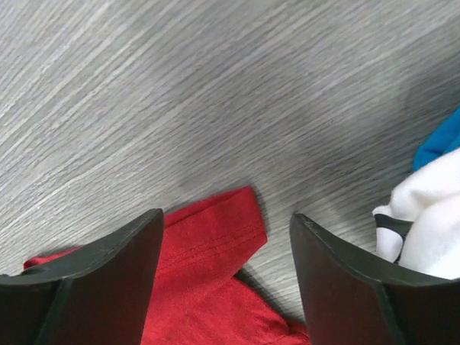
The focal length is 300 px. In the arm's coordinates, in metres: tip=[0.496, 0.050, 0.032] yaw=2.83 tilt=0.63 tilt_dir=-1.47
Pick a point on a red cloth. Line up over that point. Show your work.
Red cloth: at (208, 320)
Going straight down, the gripper lands at: (231, 210)
Offset right in the image ~ -0.015 m
Offset up in the image ~ -0.078 m
Image right, in the arm's axes = (cos(yaw), sin(yaw)) = (cos(2.83), sin(2.83)) = (-0.952, 0.307)
Image up, in the arm's axes = (-sin(yaw), cos(yaw)) = (-0.307, -0.952)
Move = offset right * image right + offset up * image up = -0.015 * (-0.952, 0.307) + (-0.078) * (-0.307, -0.952) = (0.038, 0.070) m
New position = tip + move = (0.496, 0.050) + (0.038, 0.070) = (0.534, 0.120) m
Length of the move = sqrt(0.038**2 + 0.070**2) = 0.080 m
Lined up before the move (within 0.02 m)? 0.080 >= 0.02, so no
